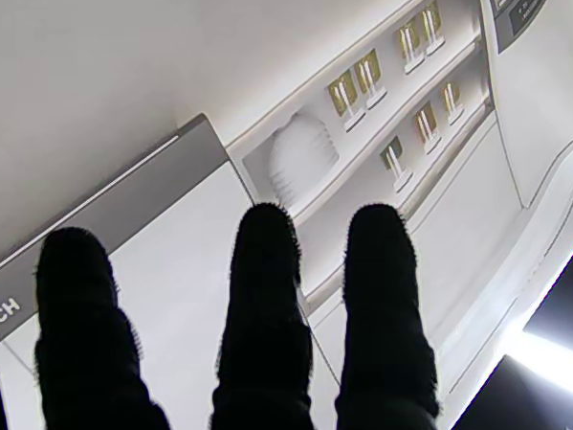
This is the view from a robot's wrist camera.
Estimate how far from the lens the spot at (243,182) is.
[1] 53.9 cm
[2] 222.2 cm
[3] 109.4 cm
[1]
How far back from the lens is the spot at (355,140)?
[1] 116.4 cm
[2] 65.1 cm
[2]
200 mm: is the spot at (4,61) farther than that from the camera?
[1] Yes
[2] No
[1]
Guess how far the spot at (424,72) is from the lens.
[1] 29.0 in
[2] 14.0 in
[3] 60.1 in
[1]
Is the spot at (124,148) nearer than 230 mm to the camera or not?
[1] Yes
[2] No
[2]
